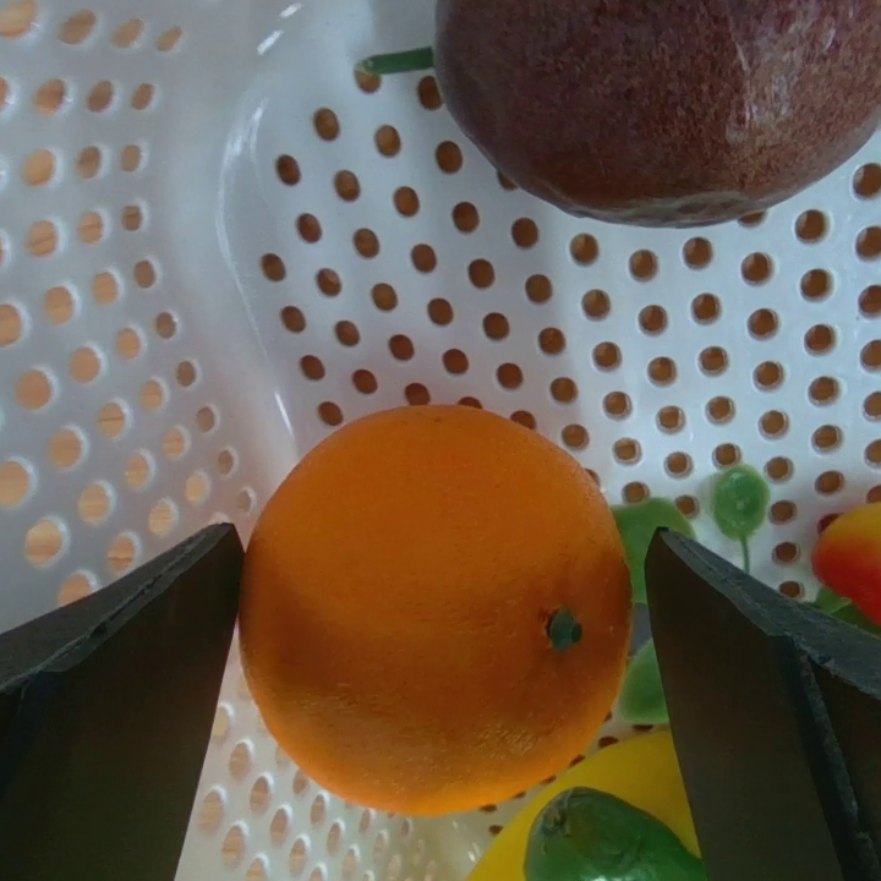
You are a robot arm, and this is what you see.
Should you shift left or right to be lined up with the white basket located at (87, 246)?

To reach the white basket located at (87, 246), the hand has to go left.

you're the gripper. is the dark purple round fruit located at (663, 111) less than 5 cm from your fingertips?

Nope

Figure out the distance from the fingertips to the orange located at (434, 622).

The distance separating the orange located at (434, 622) from the fingertips is 2.7 cm.

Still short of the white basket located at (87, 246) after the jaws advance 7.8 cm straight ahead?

Nope

